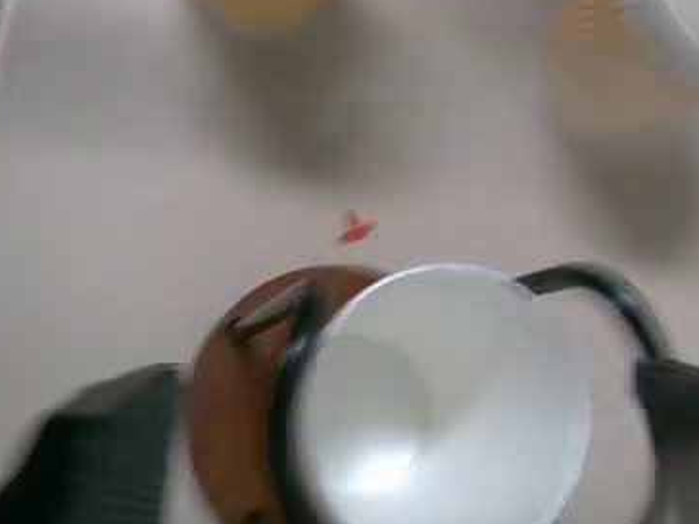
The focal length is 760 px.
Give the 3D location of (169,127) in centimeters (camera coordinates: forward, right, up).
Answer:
(26.5, -6.2, 4.6)

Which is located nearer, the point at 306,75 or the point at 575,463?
the point at 575,463

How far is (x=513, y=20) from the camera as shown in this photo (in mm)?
313

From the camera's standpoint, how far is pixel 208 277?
0.260m

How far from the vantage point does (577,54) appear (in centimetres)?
27.6

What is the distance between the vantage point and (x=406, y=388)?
265 mm

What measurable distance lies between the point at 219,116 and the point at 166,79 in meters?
0.022

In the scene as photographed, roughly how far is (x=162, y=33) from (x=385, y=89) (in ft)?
0.273

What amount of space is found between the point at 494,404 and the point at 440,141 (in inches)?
4.53

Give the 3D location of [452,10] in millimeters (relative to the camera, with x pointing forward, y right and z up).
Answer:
(305, 40, 98)

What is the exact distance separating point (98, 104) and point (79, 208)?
0.037 meters

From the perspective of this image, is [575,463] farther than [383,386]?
No

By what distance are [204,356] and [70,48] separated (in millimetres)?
114

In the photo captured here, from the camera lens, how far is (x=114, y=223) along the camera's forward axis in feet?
0.834

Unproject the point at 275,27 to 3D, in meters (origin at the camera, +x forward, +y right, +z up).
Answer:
(0.282, -0.027, 0.085)

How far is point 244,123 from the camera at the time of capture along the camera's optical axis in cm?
27.3

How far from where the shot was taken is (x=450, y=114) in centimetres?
29.9

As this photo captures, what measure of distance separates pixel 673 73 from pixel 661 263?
9.6 centimetres

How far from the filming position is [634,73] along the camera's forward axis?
0.258 meters

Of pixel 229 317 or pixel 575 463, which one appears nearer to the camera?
pixel 575 463

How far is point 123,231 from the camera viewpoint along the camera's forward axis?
25.5 centimetres
